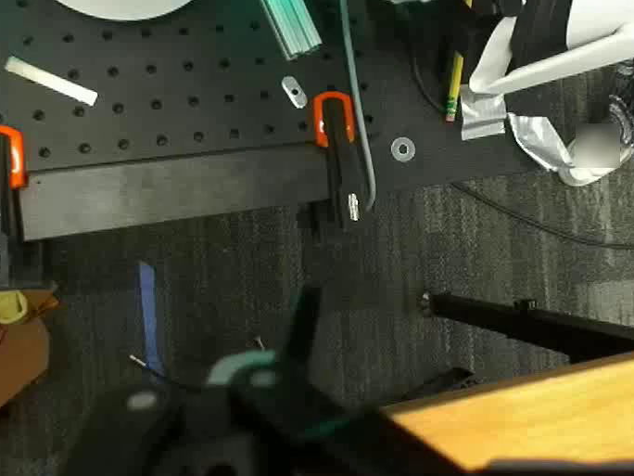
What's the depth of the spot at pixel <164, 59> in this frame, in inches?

19.5 in from the camera.

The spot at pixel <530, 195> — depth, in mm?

1374 mm, roughly.

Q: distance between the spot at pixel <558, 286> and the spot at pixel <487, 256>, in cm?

approx 17.2 cm

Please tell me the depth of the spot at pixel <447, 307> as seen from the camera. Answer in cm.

Around 121.1 cm.

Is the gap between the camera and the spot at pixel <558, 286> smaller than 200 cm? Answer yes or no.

yes

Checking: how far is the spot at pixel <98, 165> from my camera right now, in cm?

Maybe 48.8 cm.

